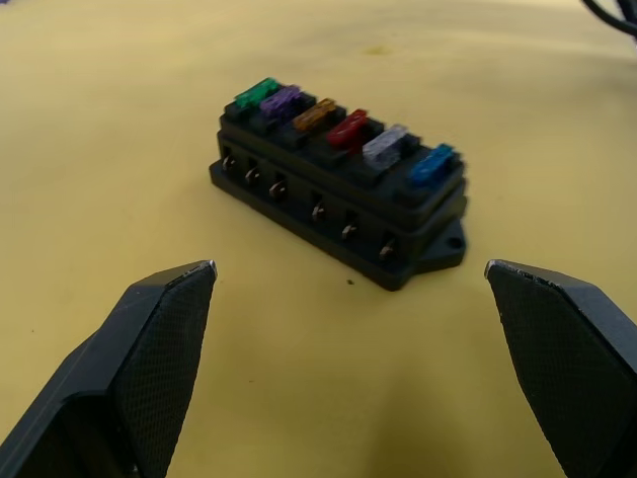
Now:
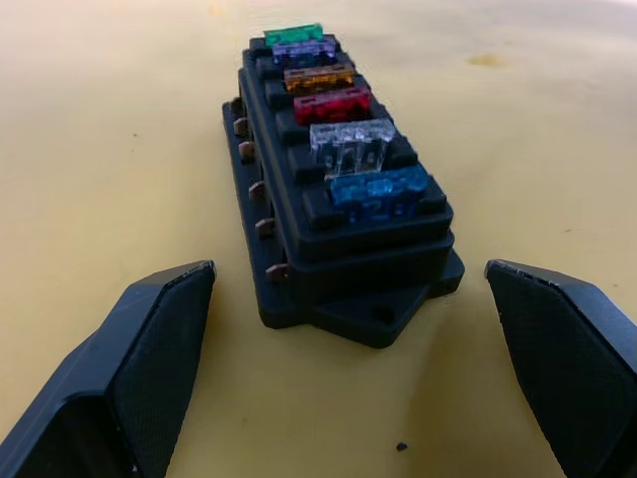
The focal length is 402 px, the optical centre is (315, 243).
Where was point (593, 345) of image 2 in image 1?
on the gripper
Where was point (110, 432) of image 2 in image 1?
on the gripper
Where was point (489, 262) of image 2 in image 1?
on the gripper
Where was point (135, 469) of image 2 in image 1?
on the gripper
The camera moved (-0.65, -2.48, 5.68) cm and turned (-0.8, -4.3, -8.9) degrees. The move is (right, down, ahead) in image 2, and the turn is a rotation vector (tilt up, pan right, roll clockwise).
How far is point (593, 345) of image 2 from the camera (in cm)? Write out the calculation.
Same point in image 1: it moves with the camera, so can't triangulate
Estimated depth ~ 6.4 cm
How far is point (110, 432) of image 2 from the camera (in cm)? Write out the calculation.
Same point in image 1: it moves with the camera, so can't triangulate
Estimated depth ~ 5.8 cm
